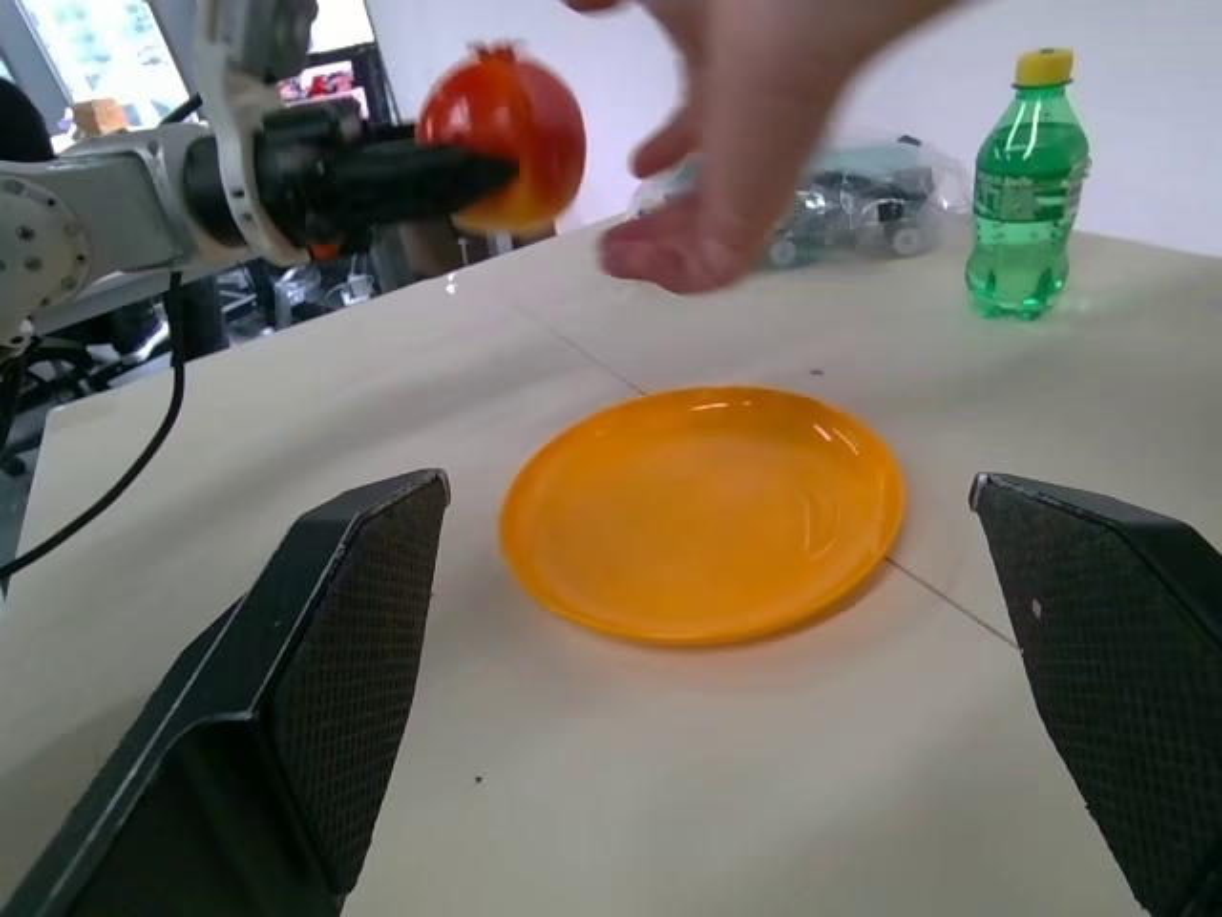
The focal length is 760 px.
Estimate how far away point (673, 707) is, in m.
0.295
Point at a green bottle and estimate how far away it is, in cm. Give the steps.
Position in the image: (1024, 193)
Edges: (1017, 317), (1043, 49)
Size in pixels = √((1043 - 1017)² + (317 - 49)²) = 269 px
Physical size ≈ 16.6 cm
Depth = focal length × physical size / size in pixels = 760 × 16.6 / 269 = 46.9 cm
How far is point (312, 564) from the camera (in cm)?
7.0
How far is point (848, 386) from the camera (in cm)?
47.1
